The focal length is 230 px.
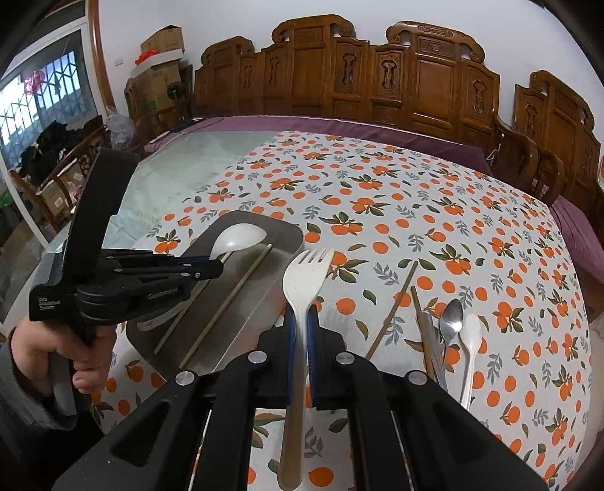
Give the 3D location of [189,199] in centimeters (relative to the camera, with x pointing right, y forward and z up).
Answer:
(-23.0, 43.3, 11.5)

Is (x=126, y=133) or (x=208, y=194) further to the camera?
(x=126, y=133)

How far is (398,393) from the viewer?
0.214ft

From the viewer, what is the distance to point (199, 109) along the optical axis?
1.53m

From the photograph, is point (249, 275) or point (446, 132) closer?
point (249, 275)

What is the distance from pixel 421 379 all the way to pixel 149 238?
44.3cm

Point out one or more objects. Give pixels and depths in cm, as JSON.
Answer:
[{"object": "white plastic fork", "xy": [304, 279], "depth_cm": 13.9}, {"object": "tray", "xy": [264, 298], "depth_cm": 20.2}]

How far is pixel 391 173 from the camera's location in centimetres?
44.2

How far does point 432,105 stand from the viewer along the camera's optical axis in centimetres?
84.5

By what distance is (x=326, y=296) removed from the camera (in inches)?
10.22

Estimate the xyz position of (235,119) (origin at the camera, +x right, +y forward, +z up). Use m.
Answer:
(-0.427, 1.305, 0.888)

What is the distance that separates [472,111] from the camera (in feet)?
2.43

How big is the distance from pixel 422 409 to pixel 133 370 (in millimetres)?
295

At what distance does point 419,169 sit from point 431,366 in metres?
0.43

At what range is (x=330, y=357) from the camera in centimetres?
8.2

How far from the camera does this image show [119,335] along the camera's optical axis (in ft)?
0.76

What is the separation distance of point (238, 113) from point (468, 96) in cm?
146.9

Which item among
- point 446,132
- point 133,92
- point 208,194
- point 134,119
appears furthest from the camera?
point 134,119
